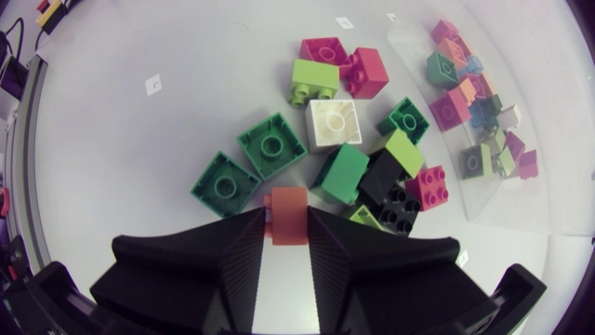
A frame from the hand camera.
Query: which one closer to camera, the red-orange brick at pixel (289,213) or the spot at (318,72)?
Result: the red-orange brick at pixel (289,213)
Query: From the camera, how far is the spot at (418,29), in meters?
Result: 0.143m
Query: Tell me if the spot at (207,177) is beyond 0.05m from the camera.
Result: yes
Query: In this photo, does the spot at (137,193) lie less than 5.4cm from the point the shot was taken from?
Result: no
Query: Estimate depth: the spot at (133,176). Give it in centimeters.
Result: 13.2cm
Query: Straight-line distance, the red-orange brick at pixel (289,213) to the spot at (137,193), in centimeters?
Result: 11.9cm
